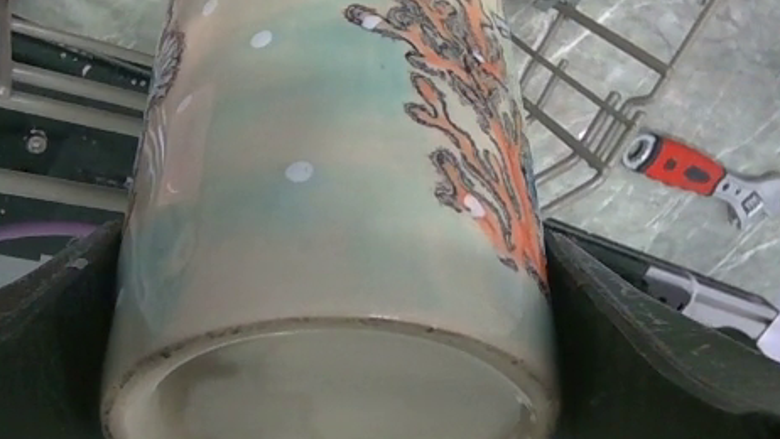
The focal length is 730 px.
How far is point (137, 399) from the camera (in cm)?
10.4
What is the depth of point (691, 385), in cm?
7.2
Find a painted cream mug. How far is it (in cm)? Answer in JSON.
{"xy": [330, 375], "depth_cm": 13.2}
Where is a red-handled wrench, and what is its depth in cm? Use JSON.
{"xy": [657, 156], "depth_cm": 58.4}
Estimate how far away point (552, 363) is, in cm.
10.6
